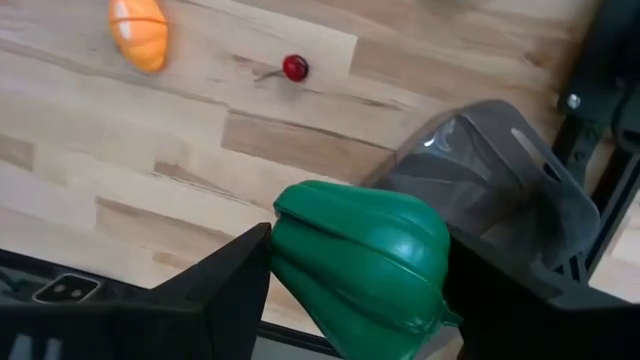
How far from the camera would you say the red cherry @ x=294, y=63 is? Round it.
Estimated at 28 cm.

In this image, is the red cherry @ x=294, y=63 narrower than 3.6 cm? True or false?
true

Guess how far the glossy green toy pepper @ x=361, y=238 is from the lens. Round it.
Its depth is about 8 cm.

